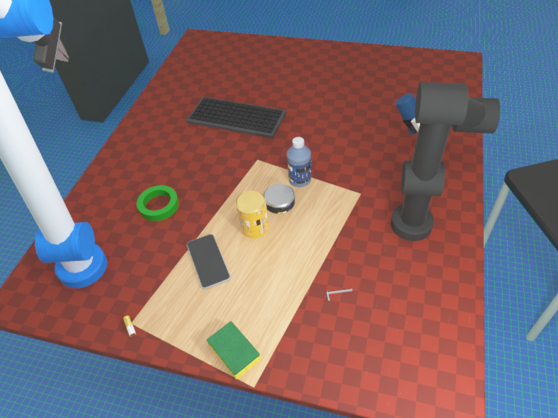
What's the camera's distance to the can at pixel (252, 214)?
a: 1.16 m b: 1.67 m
a
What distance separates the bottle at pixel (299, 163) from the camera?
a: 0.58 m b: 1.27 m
b
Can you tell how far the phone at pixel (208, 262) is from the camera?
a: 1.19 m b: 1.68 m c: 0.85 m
a
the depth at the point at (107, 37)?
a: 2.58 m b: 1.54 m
a
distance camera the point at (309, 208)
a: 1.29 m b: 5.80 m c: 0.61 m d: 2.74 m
a
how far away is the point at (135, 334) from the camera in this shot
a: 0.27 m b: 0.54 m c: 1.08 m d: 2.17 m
c
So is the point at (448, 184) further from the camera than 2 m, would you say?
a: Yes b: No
b
